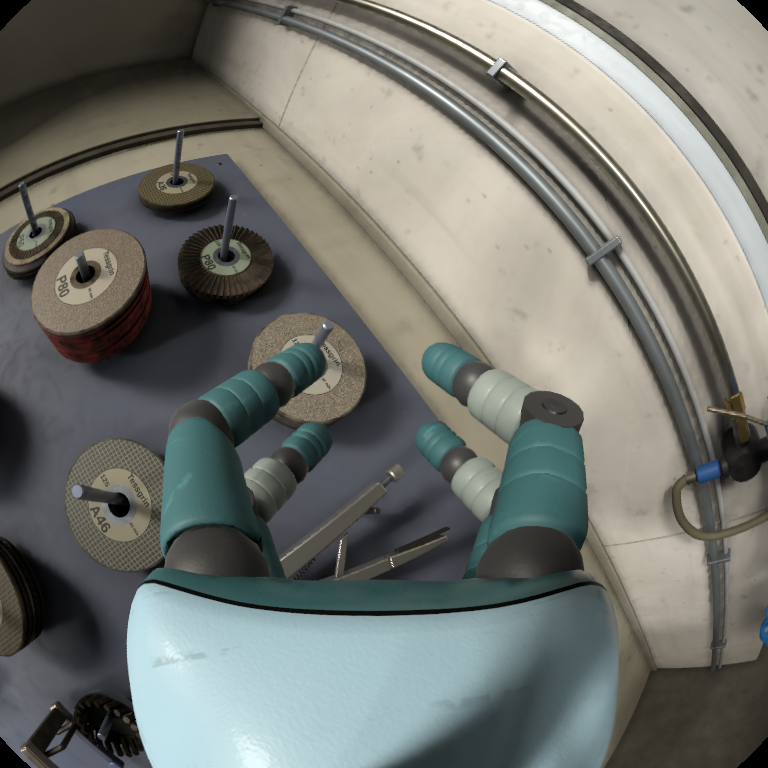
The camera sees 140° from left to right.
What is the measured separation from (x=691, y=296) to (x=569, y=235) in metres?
0.18

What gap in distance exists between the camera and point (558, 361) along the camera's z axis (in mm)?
437

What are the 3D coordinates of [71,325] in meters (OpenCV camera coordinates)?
(-0.265, -0.050, 0.169)

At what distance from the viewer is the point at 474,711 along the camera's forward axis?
0.057ft

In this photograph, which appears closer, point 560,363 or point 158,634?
point 158,634

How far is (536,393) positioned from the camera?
0.264 feet

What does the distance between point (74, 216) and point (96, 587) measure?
485 millimetres

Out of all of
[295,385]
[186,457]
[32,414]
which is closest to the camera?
[186,457]

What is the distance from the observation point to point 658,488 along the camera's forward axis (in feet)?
1.26

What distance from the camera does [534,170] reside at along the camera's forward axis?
0.30 meters

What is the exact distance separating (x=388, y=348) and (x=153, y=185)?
0.45 m

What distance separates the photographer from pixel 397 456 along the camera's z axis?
37.5cm

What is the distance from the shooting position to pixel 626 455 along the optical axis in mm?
414

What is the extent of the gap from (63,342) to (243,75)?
86.0cm

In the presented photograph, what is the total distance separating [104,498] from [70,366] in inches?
6.98

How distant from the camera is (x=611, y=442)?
0.43m

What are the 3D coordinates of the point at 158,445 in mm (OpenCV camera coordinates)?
(-220, 60, 248)

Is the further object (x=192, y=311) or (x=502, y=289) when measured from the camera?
(x=502, y=289)

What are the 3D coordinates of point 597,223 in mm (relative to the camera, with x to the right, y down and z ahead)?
(264, -199, 291)

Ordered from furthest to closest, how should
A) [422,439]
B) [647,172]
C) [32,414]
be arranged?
[647,172]
[32,414]
[422,439]

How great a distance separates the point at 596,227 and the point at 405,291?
1.078ft

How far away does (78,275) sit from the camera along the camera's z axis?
0.605 ft

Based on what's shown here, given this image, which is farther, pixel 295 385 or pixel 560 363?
pixel 560 363
